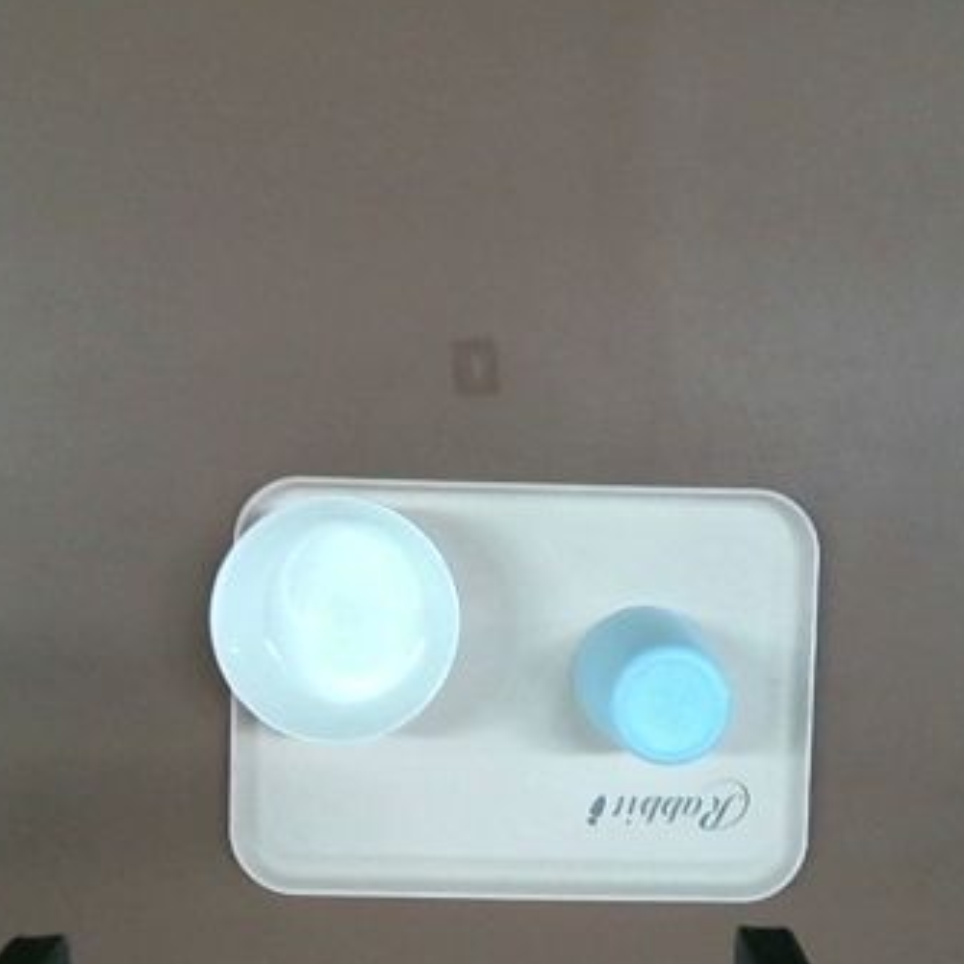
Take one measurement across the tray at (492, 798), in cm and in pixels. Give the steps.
Real span: about 21.9 cm
Edge pixels: (518, 897), (529, 487)
Span in the image = sqrt((529 - 518)^2 + (897 - 487)^2) = 410 px
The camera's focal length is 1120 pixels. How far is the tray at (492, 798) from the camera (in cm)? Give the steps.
Depth = focal length * real span / span in the image = 1120 * 21.9 / 410 = 59.8 cm
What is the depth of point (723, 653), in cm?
59.5
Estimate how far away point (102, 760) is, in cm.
59.1
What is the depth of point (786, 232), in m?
0.59
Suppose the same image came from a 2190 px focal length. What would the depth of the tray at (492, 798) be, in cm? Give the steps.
Depth = focal length * real span / span in the image = 2190 * 21.9 / 410 = 117.0 cm
